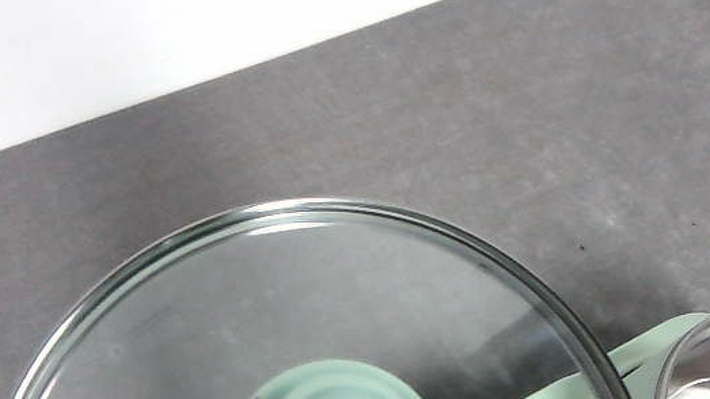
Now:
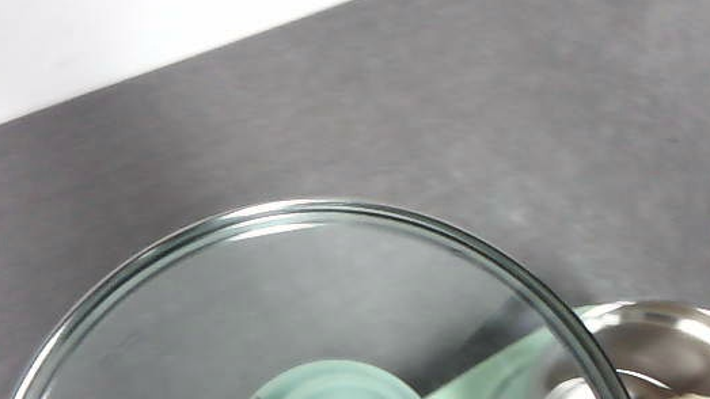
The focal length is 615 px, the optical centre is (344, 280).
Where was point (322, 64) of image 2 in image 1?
[412, 63]
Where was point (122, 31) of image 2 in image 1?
[225, 27]
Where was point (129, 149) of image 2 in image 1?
[226, 144]
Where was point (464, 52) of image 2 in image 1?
[555, 54]
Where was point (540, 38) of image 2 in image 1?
[632, 42]
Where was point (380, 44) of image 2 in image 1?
[470, 44]
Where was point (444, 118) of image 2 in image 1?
[535, 120]
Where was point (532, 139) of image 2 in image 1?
[626, 143]
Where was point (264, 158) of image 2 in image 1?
[356, 155]
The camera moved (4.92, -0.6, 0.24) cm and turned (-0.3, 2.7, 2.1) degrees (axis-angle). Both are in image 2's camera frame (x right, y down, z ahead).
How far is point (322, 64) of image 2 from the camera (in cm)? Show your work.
Same point in image 1: (412, 63)
Lens distortion: small
Without the rotation = (412, 63) rotated by (0.3, -2.7, -2.1) degrees = (375, 58)
Shift in x = 375 − 322 = 53 px
Pixels from centre = 375 − 344 = 31 px
Depth = (focal length × move right − pixels from centre × move ahead) ÷ shift = (615 × 4.92 − 31 × 0.24) ÷ 53 = (3025.8 − 7.44) ÷ 53 = 3018.36 ÷ 53 = 57.0 cm
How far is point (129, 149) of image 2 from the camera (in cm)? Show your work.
Same point in image 1: (226, 144)
Lens distortion: small
Without the rotation = (226, 144) rotated by (0.3, -2.7, -2.1) degrees = (190, 144)
Shift in x = 190 − 129 = 61 px
Pixels from centre = 190 − 344 = -154 px
Depth = (focal length × move right − pixels from centre × move ahead) ÷ shift = (615 × 4.92 − (-154) × 0.24) ÷ 61 = (3025.8 − (-36.96)) ÷ 61 = 3062.76 ÷ 61 = 50.2 cm
